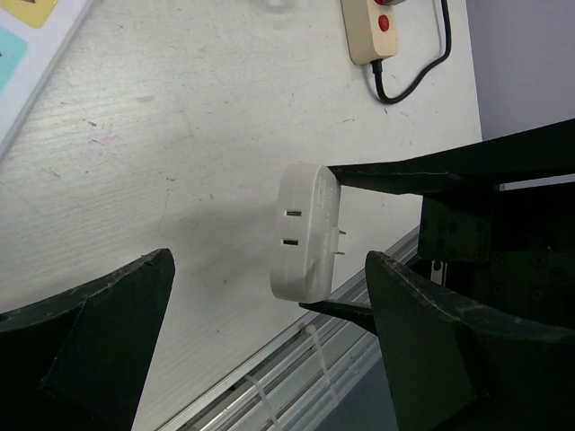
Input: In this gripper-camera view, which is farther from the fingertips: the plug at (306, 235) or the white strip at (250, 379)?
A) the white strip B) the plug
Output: A
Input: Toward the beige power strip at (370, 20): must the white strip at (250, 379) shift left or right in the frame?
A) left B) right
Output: B
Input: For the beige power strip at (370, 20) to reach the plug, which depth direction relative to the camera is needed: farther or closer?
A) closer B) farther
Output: A
